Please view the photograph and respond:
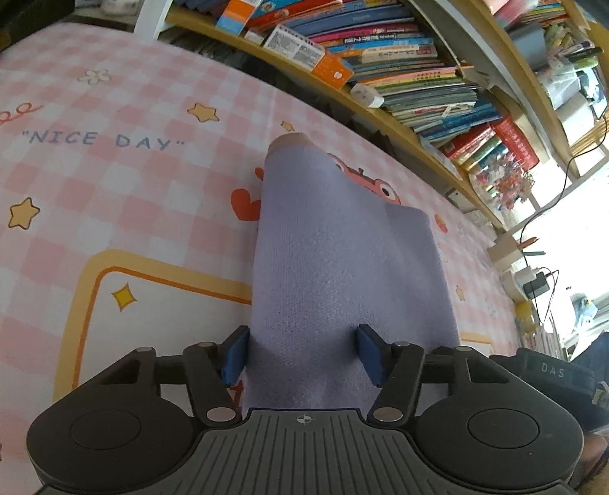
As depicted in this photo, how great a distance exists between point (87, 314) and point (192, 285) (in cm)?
6.9

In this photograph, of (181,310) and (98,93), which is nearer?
(181,310)

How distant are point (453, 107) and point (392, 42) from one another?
19.4 cm

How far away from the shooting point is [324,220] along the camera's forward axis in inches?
6.91

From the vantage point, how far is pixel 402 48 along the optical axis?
1.221 feet

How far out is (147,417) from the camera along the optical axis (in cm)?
5.4

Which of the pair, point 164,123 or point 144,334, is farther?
point 164,123

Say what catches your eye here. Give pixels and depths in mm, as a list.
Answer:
- folded lavender garment [343, 248]: 175 mm
- low wooden bookshelf [381, 65]: 414 mm
- pink checked cartoon mat [114, 190]: 161 mm

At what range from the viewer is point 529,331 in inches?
17.80

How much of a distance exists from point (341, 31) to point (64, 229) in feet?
1.551

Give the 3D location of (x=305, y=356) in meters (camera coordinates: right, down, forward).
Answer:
(0.000, 0.043, 0.127)

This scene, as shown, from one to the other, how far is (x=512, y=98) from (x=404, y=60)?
0.302 metres

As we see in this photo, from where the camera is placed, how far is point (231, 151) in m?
0.245

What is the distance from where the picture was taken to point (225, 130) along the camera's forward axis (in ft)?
0.837

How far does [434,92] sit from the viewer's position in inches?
17.14

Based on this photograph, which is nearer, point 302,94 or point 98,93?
point 98,93

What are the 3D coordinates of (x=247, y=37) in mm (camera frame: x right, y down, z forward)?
(-87, -339, 323)

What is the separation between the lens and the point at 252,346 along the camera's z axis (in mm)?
129
